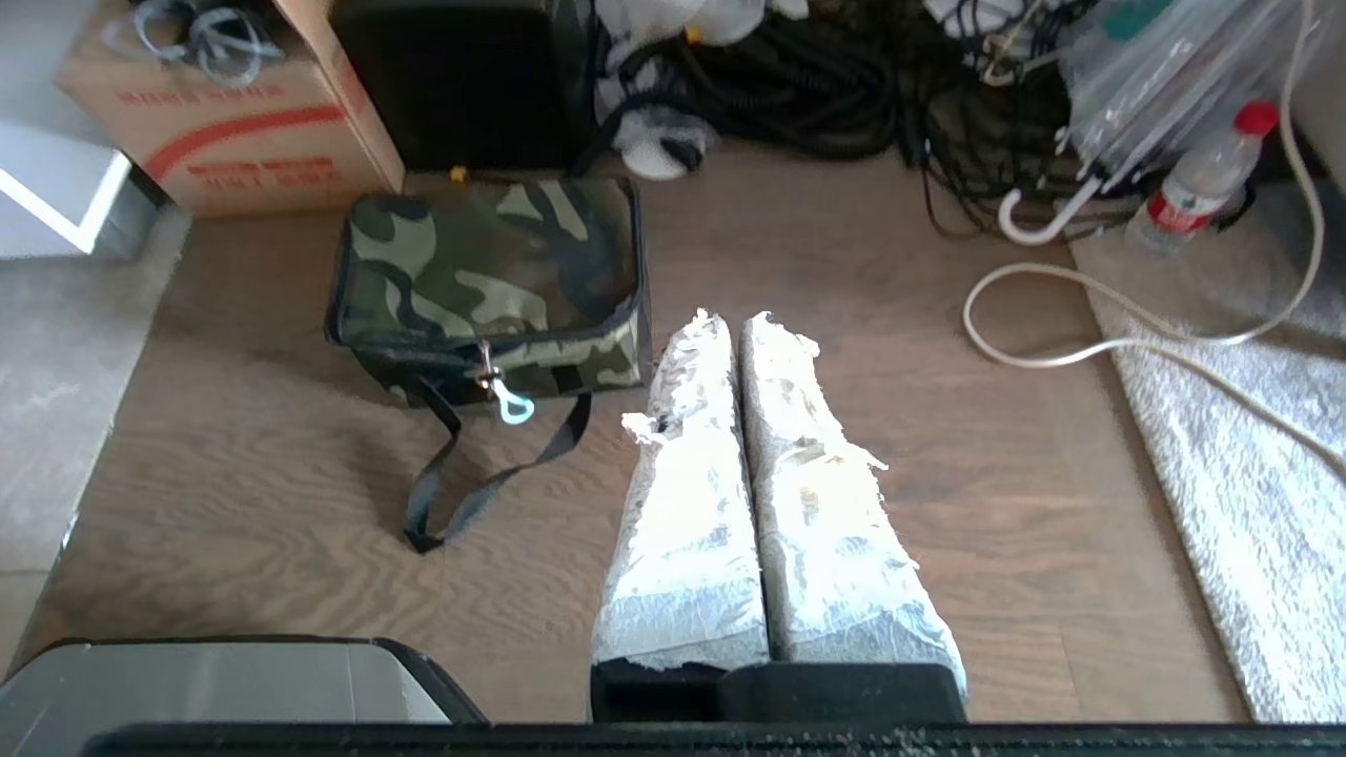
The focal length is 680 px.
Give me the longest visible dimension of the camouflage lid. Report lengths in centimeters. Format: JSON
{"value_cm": 30.3}

